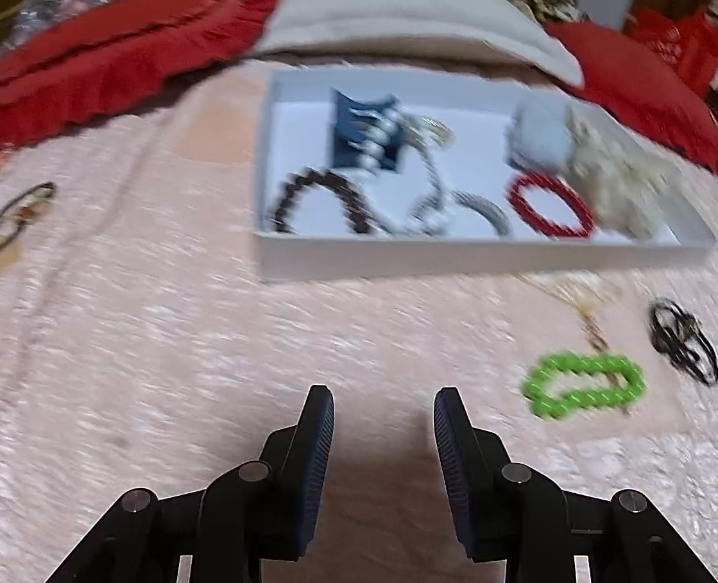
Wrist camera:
how far is the spot at pixel (242,228) from the spot at pixel (458,311) in real life
Answer:
0.124 m.
For this image, determine the depth of the spot at pixel (458,311).
Answer:
0.190 m.
Is it the spot at pixel (242,228) or the spot at pixel (285,565) that's farther from the camera?
Answer:
The spot at pixel (242,228).
Is the spot at pixel (333,523) more distant from the camera than 0.059 m? Yes or no?
Answer:
Yes.
Tell me how far into the scene the spot at pixel (357,8) sits, measured from the camera.
Answer:
0.345 m.
How far away does the spot at pixel (445,227) sit from the point where this was shot?
Answer:
0.221 m.
Depth estimate for the spot at pixel (552,348), please.
Answer:
0.181 m.
Next, the distance between the spot at pixel (333,523) and the spot at pixel (552,348).
Answer:
0.133 m.
